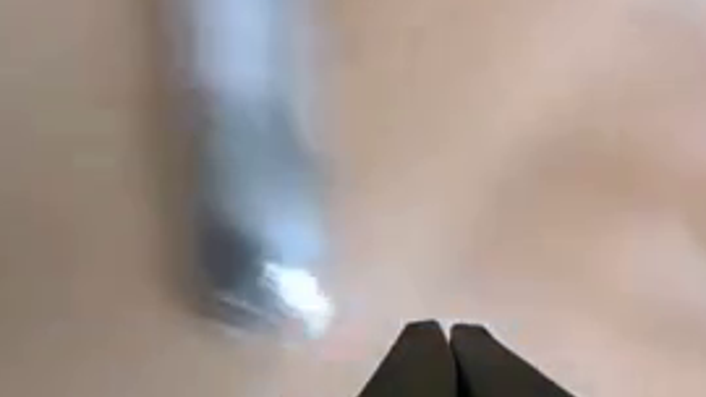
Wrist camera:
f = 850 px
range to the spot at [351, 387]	14 cm
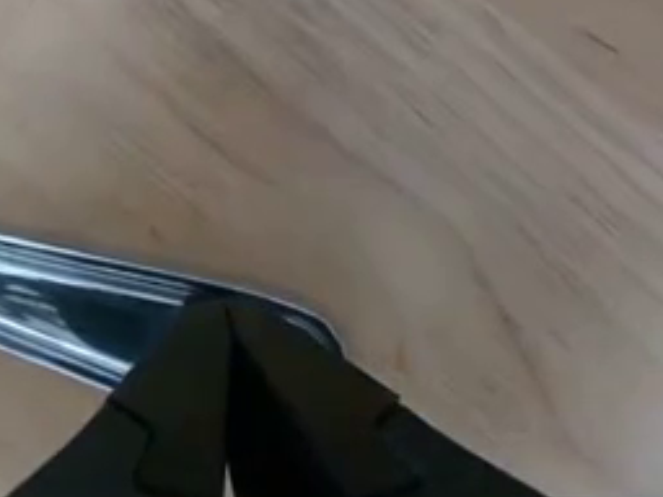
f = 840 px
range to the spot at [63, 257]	11 cm
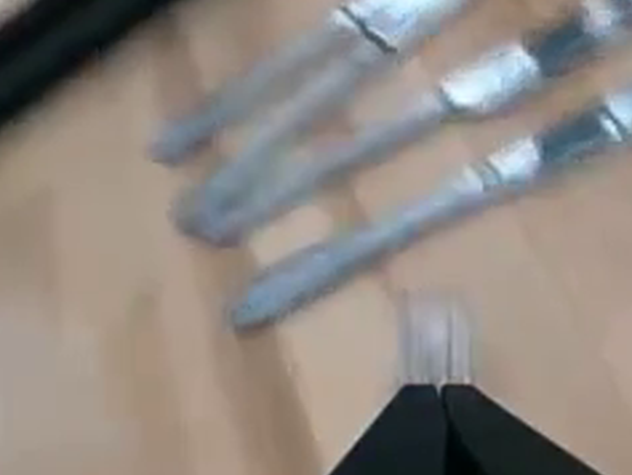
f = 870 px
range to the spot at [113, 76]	48 cm
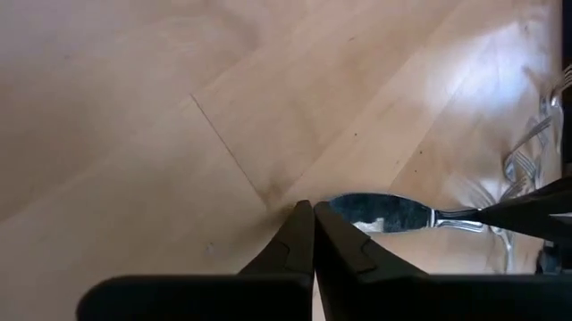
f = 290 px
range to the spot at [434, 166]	18 cm
